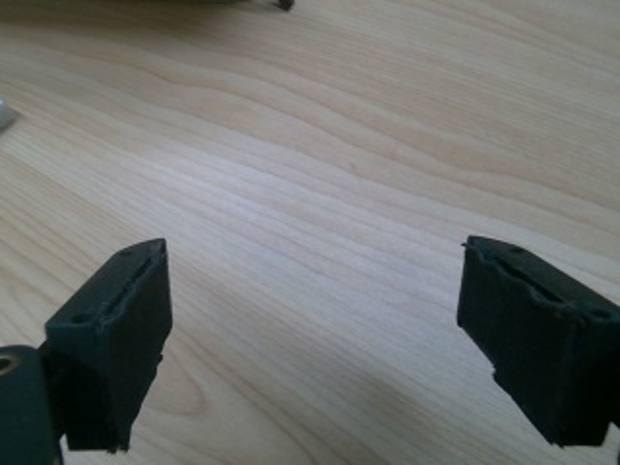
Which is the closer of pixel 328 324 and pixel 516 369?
pixel 516 369

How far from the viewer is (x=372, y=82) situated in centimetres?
19.6

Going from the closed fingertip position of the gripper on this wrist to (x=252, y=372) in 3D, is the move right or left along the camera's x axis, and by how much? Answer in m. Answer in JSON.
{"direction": "left", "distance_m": 0.018}

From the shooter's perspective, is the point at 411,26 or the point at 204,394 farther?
the point at 411,26

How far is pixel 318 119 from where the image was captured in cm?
18.3

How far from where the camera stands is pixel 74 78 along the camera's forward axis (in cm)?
19.1

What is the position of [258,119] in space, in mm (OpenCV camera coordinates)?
(-23, -49, 182)

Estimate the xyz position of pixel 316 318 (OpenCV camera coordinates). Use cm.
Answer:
(0.2, 2.8, 13.8)

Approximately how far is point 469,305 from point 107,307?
73 millimetres

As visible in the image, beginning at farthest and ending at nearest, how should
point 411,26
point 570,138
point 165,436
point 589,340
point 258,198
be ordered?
point 411,26 → point 570,138 → point 258,198 → point 165,436 → point 589,340

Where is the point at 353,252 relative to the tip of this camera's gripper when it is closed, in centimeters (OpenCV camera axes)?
(1.5, 0.1, 3.8)

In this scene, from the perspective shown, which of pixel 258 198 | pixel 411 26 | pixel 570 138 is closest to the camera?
pixel 258 198

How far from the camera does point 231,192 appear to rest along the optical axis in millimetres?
162

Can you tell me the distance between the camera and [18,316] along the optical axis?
133mm

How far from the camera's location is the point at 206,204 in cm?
15.8

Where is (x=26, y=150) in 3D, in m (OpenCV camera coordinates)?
(-0.120, -0.035, 0.168)

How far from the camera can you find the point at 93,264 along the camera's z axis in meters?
0.143

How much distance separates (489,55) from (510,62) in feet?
0.034

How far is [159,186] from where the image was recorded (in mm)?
162

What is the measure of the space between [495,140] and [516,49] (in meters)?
0.063

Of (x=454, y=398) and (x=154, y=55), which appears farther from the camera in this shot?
(x=154, y=55)

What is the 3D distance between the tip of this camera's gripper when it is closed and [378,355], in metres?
0.043

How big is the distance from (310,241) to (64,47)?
16.6 cm

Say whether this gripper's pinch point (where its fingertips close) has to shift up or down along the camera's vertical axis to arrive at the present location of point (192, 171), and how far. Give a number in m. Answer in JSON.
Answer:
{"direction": "up", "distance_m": 0.031}

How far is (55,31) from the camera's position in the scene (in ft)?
0.686

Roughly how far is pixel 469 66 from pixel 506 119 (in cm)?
3.5

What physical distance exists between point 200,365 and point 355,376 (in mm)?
48
